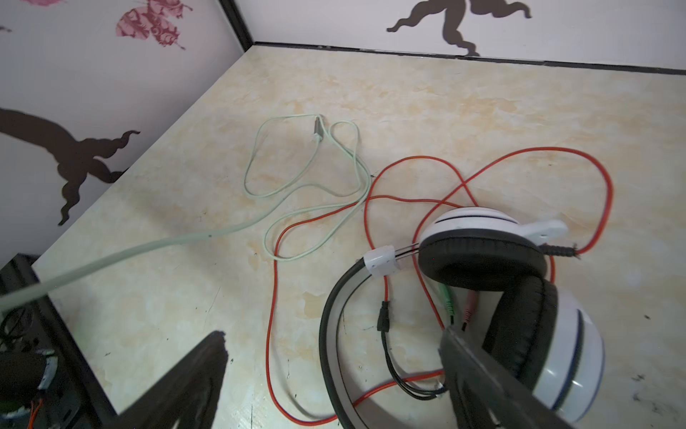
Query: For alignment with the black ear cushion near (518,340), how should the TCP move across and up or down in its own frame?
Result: Move the gripper 12.3 centimeters to the right and 5.9 centimeters down.
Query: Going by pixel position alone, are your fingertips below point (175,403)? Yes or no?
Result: No.
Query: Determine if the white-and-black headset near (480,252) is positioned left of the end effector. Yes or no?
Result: no
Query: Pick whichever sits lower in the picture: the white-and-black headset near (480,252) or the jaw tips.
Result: The jaw tips are lower in the picture.
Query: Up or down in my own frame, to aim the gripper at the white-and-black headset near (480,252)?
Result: Move the gripper down.
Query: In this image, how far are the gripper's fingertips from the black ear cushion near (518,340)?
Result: I'd put it at 14.3 centimeters.
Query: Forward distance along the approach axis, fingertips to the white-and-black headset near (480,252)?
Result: 9.2 centimeters in the pointing direction.
